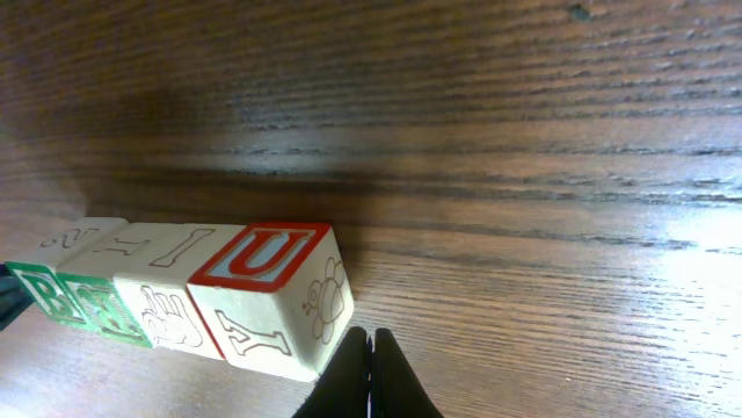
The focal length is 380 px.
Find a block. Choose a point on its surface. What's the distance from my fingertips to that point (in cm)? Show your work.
Where the fingertips would meet: pixel (366, 345), depth ≈ 9.5 cm
Block: pixel (269, 288), depth ≈ 8.6 cm
Forward = object depth - fingertip depth = 8.6 - 9.5 = -0.9 cm
Right of the fingertips ≈ -2.2 cm
Down from the fingertips ≈ -1.6 cm
Distance = √(forward² + right² + down²) = √((-0.9)² + (-2.2)² + (-1.6)²) = 2.9 cm
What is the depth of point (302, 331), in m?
0.092
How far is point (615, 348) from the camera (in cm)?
9.4
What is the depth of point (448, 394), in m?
0.127
